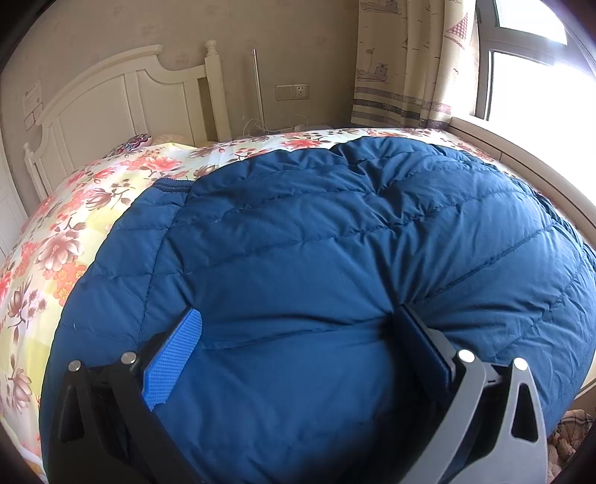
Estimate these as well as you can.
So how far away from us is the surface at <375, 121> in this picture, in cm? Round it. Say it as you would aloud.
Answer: eighty-six centimetres
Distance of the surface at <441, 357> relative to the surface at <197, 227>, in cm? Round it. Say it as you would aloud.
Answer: sixteen centimetres
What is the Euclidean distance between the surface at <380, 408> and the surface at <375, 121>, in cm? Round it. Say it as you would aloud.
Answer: one hundred four centimetres
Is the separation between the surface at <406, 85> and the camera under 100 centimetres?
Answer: yep
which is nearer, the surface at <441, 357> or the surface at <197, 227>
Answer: the surface at <441, 357>
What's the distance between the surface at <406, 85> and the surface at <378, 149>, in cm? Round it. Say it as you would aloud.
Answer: seventy-three centimetres
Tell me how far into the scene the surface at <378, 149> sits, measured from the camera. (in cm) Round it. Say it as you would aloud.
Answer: twenty centimetres
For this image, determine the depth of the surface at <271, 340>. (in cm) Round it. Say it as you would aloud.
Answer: ten centimetres
